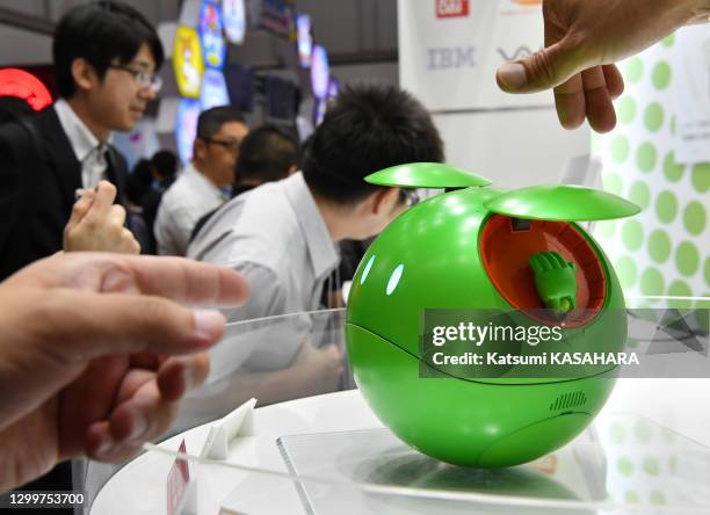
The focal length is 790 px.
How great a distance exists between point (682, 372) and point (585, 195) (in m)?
0.49

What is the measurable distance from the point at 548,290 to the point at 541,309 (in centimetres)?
2

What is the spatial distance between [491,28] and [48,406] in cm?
264

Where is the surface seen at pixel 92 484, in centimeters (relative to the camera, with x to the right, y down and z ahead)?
(-23, 20, 70)

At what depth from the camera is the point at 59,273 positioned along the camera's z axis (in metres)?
0.45

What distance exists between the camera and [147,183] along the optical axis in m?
5.22

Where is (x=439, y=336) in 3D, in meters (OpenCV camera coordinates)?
(0.07, 0.06, 0.64)

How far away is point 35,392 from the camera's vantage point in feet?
1.44

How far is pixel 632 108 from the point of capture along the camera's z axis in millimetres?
2816

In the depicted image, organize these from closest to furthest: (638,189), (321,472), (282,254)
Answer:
(321,472) → (282,254) → (638,189)

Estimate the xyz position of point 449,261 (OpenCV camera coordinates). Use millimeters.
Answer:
(78, 3, 654)

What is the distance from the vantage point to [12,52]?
20.0ft

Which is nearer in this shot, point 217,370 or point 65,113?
point 217,370

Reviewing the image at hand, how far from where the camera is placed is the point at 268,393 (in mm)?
958

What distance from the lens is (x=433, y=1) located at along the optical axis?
2922 mm

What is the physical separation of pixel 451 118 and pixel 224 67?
3486 millimetres

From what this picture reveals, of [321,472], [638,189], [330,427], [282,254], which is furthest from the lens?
[638,189]

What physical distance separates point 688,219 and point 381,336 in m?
2.14

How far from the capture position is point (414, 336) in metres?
0.66

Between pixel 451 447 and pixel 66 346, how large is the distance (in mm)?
362

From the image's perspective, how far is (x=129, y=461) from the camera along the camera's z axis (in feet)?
2.59

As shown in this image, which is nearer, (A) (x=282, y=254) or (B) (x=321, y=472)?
(B) (x=321, y=472)

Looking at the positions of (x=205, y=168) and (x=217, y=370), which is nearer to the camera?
(x=217, y=370)
